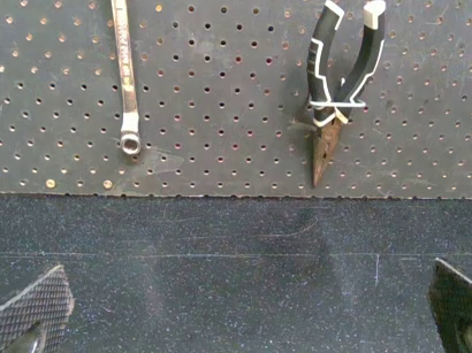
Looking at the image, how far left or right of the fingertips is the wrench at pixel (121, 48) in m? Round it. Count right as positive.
-0.11
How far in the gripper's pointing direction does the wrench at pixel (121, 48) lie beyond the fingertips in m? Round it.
0.22
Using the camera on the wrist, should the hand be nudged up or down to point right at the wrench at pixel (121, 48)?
up
